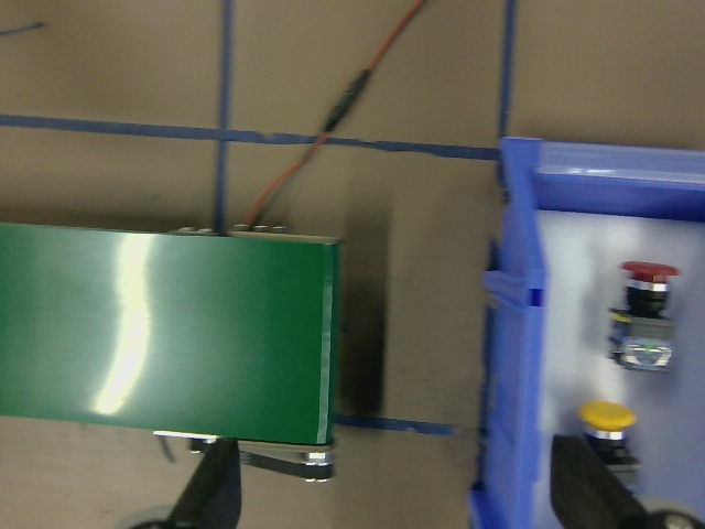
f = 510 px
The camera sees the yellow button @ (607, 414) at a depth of thirty-eight centimetres.
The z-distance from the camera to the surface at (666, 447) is forty-one centimetres.
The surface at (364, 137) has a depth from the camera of forty-three centimetres.
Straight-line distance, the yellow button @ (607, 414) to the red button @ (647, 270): eleven centimetres.
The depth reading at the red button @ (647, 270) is thirty-eight centimetres.
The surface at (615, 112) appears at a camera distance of forty-two centimetres.
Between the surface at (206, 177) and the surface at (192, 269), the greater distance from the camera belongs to the surface at (206, 177).
